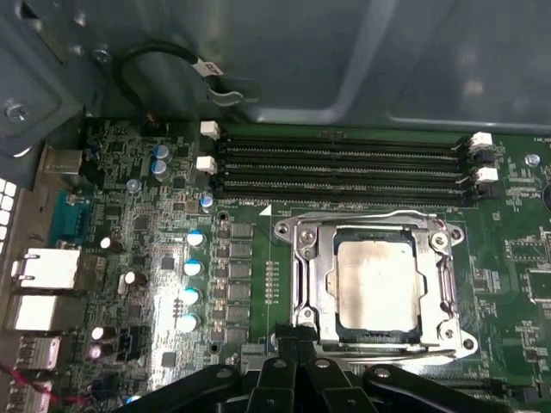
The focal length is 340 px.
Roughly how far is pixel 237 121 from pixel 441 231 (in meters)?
0.130

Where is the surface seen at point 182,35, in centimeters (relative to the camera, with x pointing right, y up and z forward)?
(-3.9, 7.5, 14.4)

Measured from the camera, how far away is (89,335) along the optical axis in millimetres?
166

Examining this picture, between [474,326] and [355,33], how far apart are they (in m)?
0.154

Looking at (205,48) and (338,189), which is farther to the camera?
(338,189)

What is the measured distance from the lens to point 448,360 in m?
0.168

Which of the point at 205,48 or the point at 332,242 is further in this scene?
the point at 332,242

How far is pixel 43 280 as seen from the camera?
5.69 inches

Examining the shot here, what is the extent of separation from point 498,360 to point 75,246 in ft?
0.736

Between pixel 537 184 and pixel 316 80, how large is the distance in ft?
0.475

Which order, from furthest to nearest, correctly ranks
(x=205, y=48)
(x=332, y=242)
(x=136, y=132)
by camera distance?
(x=136, y=132) → (x=332, y=242) → (x=205, y=48)

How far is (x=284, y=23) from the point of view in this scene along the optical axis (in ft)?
0.451

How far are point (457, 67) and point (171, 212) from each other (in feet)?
0.518

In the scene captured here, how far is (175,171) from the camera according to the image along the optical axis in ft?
0.631

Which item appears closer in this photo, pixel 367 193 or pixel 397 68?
pixel 397 68

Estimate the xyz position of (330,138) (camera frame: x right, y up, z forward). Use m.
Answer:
(0.033, 0.043, 0.199)

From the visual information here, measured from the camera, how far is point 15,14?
10.7cm

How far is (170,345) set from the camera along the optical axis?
16.7 centimetres

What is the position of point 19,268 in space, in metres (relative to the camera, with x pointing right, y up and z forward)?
(-0.109, -0.025, 0.145)

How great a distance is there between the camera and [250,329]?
0.561 ft

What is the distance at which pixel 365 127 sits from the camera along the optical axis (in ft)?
0.671

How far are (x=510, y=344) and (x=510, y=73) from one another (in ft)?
0.440

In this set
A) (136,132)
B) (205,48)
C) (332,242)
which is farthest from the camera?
(136,132)
